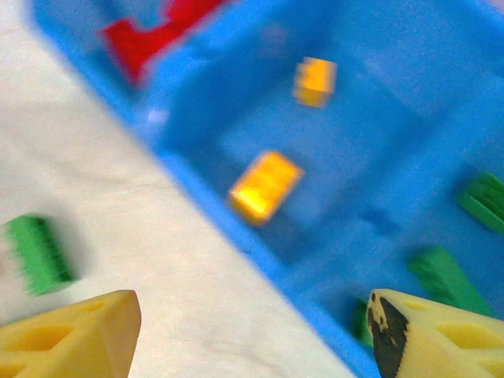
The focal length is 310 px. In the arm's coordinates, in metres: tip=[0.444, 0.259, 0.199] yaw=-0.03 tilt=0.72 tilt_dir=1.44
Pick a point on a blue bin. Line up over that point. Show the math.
Blue bin: pixel (408, 129)
Spot straight below the gripper: (233, 284)
Error right in the image ≈ 0.170 m
Error up in the image ≈ 0.145 m
Image right, in the arm's axes = (cos(yaw), sin(yaw)) = (cos(-0.03), sin(-0.03)) = (1.000, -0.030)
Image up, in the arm's axes = (-sin(yaw), cos(yaw)) = (0.030, 1.000)
Move = error right × image right + error up × image up = 0.170 × (1.000, -0.030) + 0.145 × (0.030, 1.000) = (0.174, 0.140) m
Target = tip + move = (0.444, 0.259) + (0.174, 0.140) = (0.618, 0.399) m
Distance to move = √(0.174² + 0.140²) = 0.223 m
Lined up already (within 0.02 m)? 0.223 ≥ 0.02, so no
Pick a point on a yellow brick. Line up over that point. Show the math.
Yellow brick: pixel (316, 75)
Spot straight below the gripper: (233, 284)
Error right in the image ≈ 0.072 m
Error up in the image ≈ 0.182 m
Image right, in the arm's axes = (cos(yaw), sin(yaw)) = (cos(-0.03), sin(-0.03)) = (1.000, -0.030)
Image up, in the arm's axes = (-sin(yaw), cos(yaw)) = (0.030, 1.000)
Move = error right × image right + error up × image up = 0.072 × (1.000, -0.030) + 0.182 × (0.030, 1.000) = (0.077, 0.180) m
Target = tip + move = (0.444, 0.259) + (0.077, 0.180) = (0.521, 0.439) m
Distance to move = √(0.077² + 0.180²) = 0.196 m
Lined up already (within 0.02 m)? 0.196 ≥ 0.02, so no
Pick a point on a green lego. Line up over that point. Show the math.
Green lego: pixel (46, 268)
Spot straight below the gripper: (233, 284)
Error right in the image ≈ -0.145 m
Error up in the image ≈ 0.014 m
Image right, in the arm's axes = (cos(yaw), sin(yaw)) = (cos(-0.03), sin(-0.03)) = (1.000, -0.030)
Image up, in the arm's axes = (-sin(yaw), cos(yaw)) = (0.030, 1.000)
Move = error right × image right + error up × image up = -0.145 × (1.000, -0.030) + 0.014 × (0.030, 1.000) = (-0.145, 0.018) m
Target = tip + move = (0.444, 0.259) + (-0.145, 0.018) = (0.299, 0.277) m
Distance to move = √((-0.145)² + 0.018²) = 0.146 m
Lined up already (within 0.02 m)? 0.146 ≥ 0.02, so no
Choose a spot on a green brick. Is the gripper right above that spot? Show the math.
Green brick: pixel (482, 200)
Spot straight below the gripper: (233, 284)
Error right in the image ≈ 0.221 m
Error up in the image ≈ 0.071 m
Image right, in the arm's axes = (cos(yaw), sin(yaw)) = (cos(-0.03), sin(-0.03)) = (1.000, -0.030)
Image up, in the arm's axes = (-sin(yaw), cos(yaw)) = (0.030, 1.000)
Move = error right × image right + error up × image up = 0.221 × (1.000, -0.030) + 0.071 × (0.030, 1.000) = (0.223, 0.064) m
Target = tip + move = (0.444, 0.259) + (0.223, 0.064) = (0.667, 0.323) m
Distance to move = √(0.223² + 0.064²) = 0.232 m
Lined up (within 0.02 m)? 0.232 ≥ 0.02, so no
